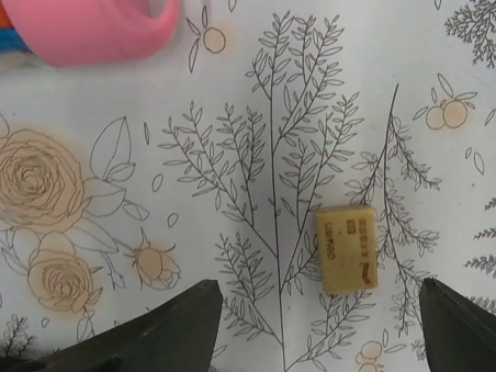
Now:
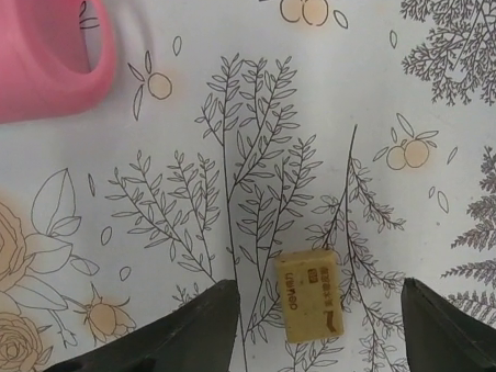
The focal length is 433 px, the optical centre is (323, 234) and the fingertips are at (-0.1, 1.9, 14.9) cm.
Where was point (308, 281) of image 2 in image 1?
[346, 231]
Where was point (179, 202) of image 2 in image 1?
[226, 153]
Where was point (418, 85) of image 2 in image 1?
[460, 46]
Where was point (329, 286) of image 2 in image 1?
[366, 238]
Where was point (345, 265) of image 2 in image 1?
[381, 221]
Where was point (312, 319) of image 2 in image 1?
[348, 270]
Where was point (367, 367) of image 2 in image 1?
[397, 324]
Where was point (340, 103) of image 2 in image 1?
[384, 62]
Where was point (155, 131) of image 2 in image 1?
[208, 83]
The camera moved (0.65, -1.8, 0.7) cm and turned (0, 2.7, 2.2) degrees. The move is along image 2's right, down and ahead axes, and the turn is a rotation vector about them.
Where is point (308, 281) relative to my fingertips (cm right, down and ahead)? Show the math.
In image 1: (346, 231)
Lens distortion: small
With the camera's turn undone = (346, 231) rotated by (0, -2.7, -2.2) degrees = (325, 231)
Disparity in y = 231 - 281 = -50 px
Pixels from centre = 231 - 234 = -3 px
Depth = (focal length * move down - pixels from centre * move ahead) / disparity = (433 * (-1.8) - (-3) * 0.7) / (-50) = (-779.4 - (-2.1)) / (-50) = -777.3 / (-50) = 15.5 cm
Right of the camera = (x - centre x) * depth / focal length = (308 - 323) * 15.5 / 433 = -0.5 cm
Down from the camera = (y - centre y) * depth / focal length = (281 - 234) * 15.5 / 433 = 1.7 cm
From the fingertips = (right, down, depth) - fingertips = (-0.5, 1.7, 15.5) - (-0.1, 1.9, 14.9) = (-0.4, -0.2, 0.6) cm
Between the fingers? maybe
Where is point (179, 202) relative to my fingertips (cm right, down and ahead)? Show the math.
In image 1: (226, 153)
Lens distortion: small
With the camera's turn undone = (226, 153) rotated by (0, -2.7, -2.2) degrees = (201, 156)
Disparity in y = 156 - 202 = -46 px
Pixels from centre = 156 - 234 = -78 px
Depth = (focal length * move down - pixels from centre * move ahead) / disparity = (433 * (-1.8) - (-78) * 0.7) / (-46) = (-779.4 - (-54.6)) / (-46) = -724.8 / (-46) = 15.8 cm
Right of the camera = (x - centre x) * depth / focal length = (179 - 323) * 15.8 / 433 = -5.3 cm
Down from the camera = (y - centre y) * depth / focal length = (202 - 234) * 15.8 / 433 = -1.2 cm
From the fingertips = (right, down, depth) - fingertips = (-5.3, -1.2, 15.8) - (-0.1, 1.9, 14.9) = (-5.2, -3.1, 0.9) cm
Between the fingers? no
